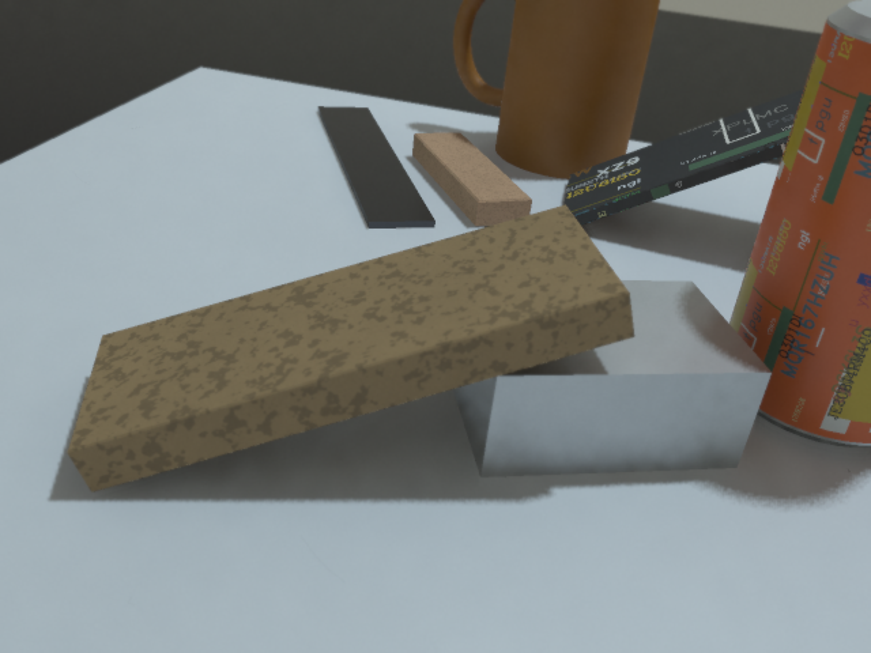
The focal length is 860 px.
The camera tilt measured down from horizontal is 31 degrees.
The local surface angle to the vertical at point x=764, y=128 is 59 degrees.
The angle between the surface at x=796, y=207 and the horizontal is 90 degrees.
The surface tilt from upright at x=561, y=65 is 0 degrees.
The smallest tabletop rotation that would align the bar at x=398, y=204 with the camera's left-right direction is 75 degrees.
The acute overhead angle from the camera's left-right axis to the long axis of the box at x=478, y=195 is 70 degrees.
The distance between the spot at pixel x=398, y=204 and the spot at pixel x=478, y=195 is 0.037 m.
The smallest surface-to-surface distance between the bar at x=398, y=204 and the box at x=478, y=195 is 0.010 m.
